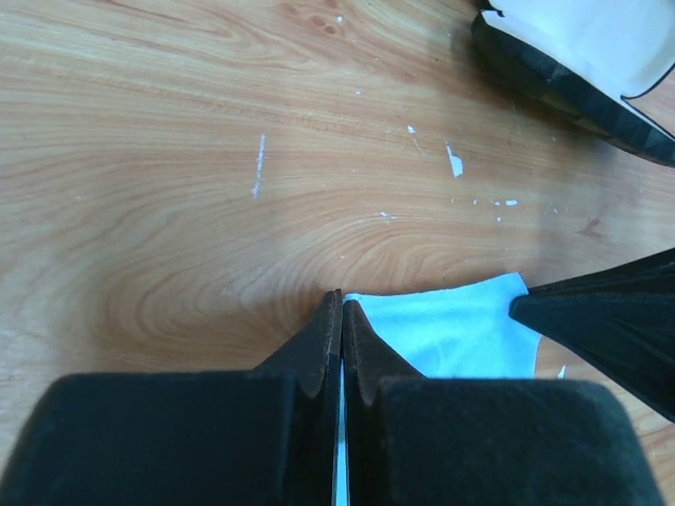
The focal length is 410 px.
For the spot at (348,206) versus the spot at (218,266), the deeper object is the spot at (348,206).
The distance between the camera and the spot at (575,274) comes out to 23.6 cm.
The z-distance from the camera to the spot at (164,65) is 12.6 cm.
